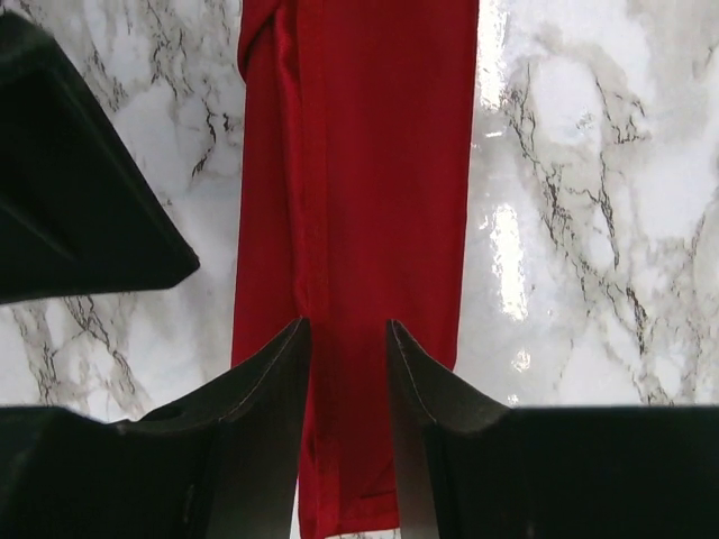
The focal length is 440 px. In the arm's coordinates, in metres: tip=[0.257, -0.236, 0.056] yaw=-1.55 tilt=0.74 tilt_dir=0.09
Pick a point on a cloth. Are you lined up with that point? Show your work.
Cloth: pixel (361, 84)
Going straight down, the gripper lands at: (349, 318)
Gap right in the picture ≈ 0.006 m
Gap up in the picture ≈ 0.086 m
Picture right, in the arm's axes = (cos(yaw), sin(yaw)) = (cos(-1.55), sin(-1.55)) = (0.021, -1.000)
Picture up, in the arm's axes = (-sin(yaw), cos(yaw)) = (1.000, 0.021)
Move = gap right · picture right + gap up · picture up = 0.006 · (0.021, -1.000) + 0.086 · (1.000, 0.021) = (0.086, -0.004) m
Target = tip + move = (0.257, -0.236) + (0.086, -0.004) = (0.343, -0.240) m
Length of the move = √(0.086² + (-0.004)²) = 0.086 m
Lined up (within 0.02 m)? 0.086 ≥ 0.02, so no
